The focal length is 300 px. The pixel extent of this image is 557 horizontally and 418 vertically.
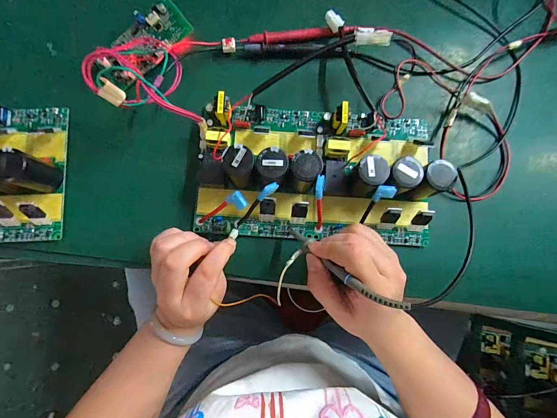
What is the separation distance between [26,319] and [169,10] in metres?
0.927

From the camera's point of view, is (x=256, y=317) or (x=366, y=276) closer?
(x=366, y=276)

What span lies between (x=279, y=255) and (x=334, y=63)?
22.8cm

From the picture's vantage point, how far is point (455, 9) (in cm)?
38.3

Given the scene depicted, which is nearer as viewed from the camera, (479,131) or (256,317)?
(479,131)

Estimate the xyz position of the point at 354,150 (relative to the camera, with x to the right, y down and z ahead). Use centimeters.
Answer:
(8.3, -6.4, 33.1)

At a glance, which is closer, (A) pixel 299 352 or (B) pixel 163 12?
(B) pixel 163 12

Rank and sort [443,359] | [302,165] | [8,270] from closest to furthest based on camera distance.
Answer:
[302,165]
[443,359]
[8,270]

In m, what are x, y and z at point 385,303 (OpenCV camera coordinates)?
(0.077, 0.068, 0.218)

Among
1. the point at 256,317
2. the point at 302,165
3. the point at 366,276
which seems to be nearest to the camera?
the point at 366,276

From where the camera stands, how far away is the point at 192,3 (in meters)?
0.408

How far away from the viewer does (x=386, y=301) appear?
218mm

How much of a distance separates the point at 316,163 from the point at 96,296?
846 mm

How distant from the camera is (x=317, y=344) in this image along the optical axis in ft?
1.442

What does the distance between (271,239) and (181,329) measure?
5.33 inches

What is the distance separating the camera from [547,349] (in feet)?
2.191

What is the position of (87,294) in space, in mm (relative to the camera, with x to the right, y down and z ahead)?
(-535, 241, 851)

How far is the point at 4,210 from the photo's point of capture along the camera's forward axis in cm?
29.1

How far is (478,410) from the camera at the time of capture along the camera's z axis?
295 mm

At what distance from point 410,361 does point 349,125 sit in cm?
24.8

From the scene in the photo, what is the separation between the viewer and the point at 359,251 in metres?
0.238

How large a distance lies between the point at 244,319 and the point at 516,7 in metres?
0.555

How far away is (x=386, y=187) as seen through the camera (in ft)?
0.877
